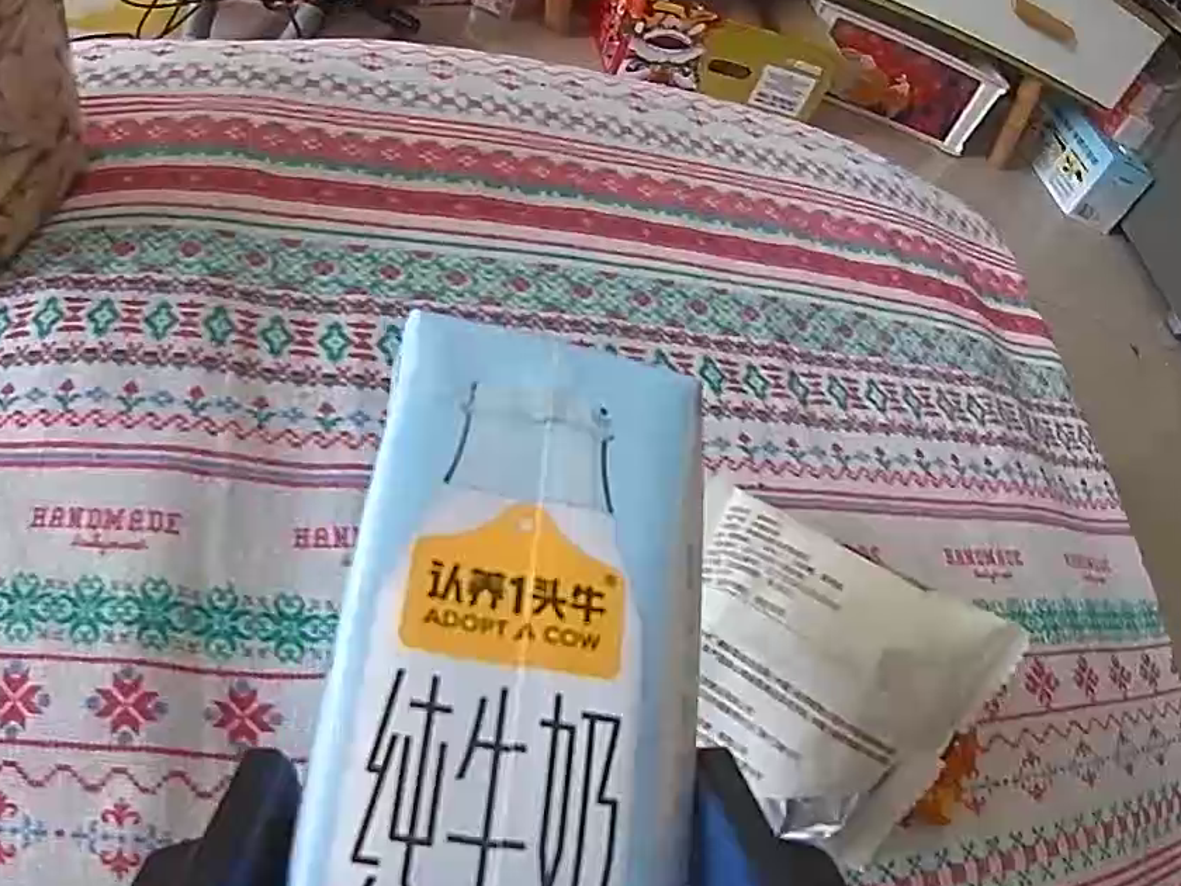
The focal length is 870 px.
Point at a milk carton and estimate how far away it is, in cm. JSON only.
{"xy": [502, 737], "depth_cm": 9.8}
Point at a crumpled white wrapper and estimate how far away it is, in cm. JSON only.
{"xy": [833, 651], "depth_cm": 20.2}
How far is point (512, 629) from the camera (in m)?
0.104
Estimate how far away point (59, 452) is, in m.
0.212
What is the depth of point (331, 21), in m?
0.799
